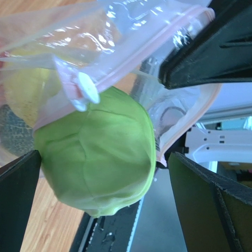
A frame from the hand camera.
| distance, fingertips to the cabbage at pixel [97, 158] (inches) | 0.5 |
